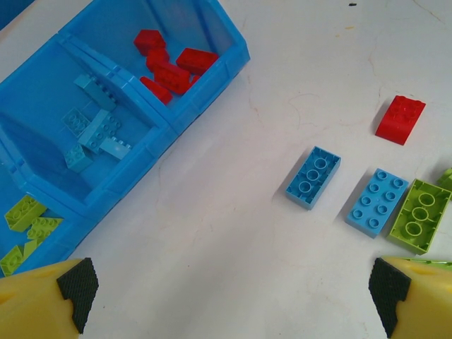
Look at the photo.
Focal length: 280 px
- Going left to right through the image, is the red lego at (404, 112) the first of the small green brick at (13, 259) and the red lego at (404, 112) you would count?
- No.
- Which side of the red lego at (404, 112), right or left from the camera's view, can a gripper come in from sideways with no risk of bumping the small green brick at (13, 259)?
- Right.
